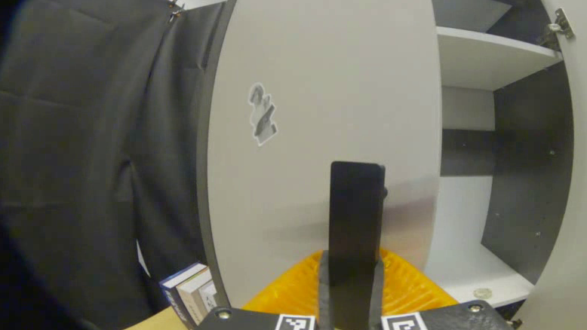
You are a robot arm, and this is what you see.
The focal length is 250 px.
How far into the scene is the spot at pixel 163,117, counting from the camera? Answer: 0.82 meters.
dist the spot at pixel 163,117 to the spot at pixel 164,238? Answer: 0.54 meters.
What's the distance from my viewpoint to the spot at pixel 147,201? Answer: 0.83 meters.
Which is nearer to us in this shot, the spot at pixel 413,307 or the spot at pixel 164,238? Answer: The spot at pixel 413,307.
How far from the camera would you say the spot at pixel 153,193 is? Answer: 0.84 meters.
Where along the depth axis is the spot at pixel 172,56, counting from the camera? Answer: 0.79 meters.
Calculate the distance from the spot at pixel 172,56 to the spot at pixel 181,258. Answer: 0.92 meters.
